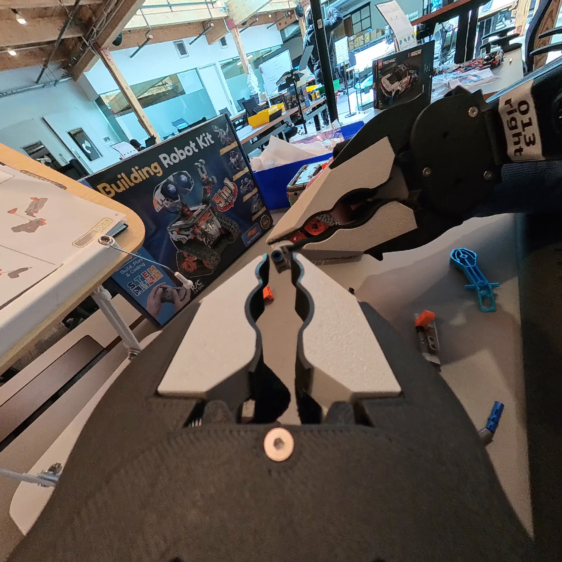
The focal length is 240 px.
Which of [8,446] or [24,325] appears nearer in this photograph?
[24,325]

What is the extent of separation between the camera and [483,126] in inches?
5.80

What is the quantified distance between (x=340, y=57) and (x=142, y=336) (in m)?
6.056

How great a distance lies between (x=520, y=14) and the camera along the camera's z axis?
14.287ft

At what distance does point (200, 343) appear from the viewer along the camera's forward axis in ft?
0.253

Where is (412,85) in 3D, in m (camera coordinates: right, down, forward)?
(0.737, -1.095, 1.317)

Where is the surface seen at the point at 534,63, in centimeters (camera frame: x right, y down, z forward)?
(209.2, -179.4, 194.9)

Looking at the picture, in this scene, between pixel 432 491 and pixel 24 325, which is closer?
pixel 432 491

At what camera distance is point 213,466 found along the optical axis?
0.046 m

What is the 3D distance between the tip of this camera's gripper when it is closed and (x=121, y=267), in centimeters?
29.1

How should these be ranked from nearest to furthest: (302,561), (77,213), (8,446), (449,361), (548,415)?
(302,561), (548,415), (449,361), (77,213), (8,446)

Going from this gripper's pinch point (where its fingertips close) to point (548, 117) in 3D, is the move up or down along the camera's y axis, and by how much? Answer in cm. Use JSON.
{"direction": "up", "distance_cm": 6.1}

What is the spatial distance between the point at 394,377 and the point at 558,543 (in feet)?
0.533

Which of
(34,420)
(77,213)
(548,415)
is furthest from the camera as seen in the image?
(34,420)

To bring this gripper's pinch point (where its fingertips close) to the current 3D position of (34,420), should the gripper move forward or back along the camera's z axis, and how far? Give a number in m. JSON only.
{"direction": "forward", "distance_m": 0.192}

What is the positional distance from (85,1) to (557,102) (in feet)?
22.142

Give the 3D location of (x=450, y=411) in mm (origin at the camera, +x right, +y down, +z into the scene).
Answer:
(42, 33, 59)

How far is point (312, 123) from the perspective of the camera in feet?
13.120

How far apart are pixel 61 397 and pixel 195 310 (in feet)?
1.365

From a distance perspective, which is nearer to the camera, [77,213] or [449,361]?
[449,361]

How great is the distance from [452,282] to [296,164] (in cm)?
37.2

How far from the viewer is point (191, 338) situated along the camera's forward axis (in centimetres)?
7.9

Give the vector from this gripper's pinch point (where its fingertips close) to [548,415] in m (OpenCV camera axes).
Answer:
(0.177, 0.105, 0.004)

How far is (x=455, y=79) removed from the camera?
1.376 m

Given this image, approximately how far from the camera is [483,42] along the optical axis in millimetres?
2141

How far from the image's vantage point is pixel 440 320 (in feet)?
0.804
